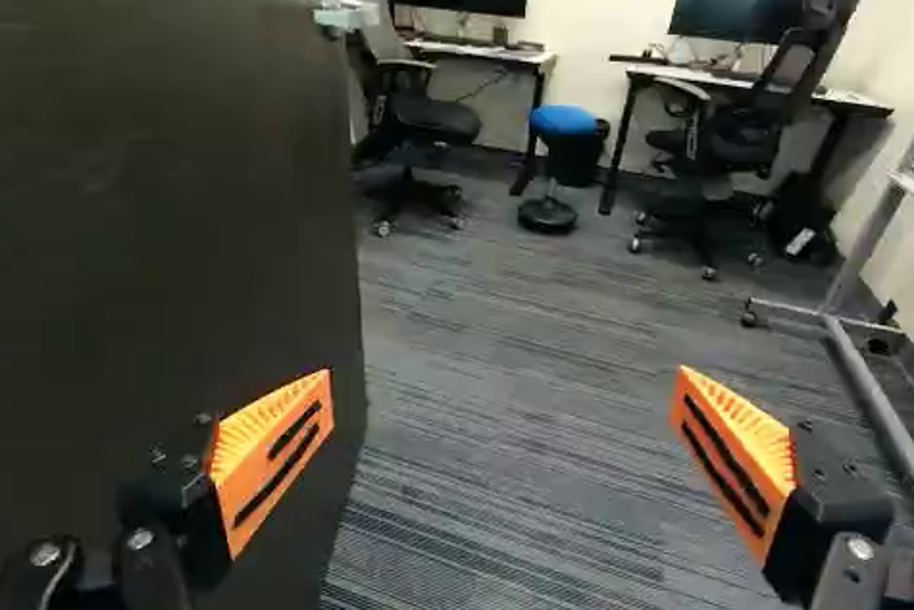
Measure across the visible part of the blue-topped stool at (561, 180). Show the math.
Physical size ≈ 60.9 cm
Edges: (555, 233), (571, 107)
Size in pixels = √((571 - 555)² + (233 - 107)²) = 127 px
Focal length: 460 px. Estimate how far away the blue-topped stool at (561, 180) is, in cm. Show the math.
Distance from the camera = focal length × physical size / size in pixels = 460 × 60.9 / 127 = 220.6 cm
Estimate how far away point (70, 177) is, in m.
0.29
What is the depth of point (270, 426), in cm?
14.5
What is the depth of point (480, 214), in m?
2.52
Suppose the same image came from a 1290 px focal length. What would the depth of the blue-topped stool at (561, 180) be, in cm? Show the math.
Distance from the camera = focal length × physical size / size in pixels = 1290 × 60.9 / 127 = 618.6 cm
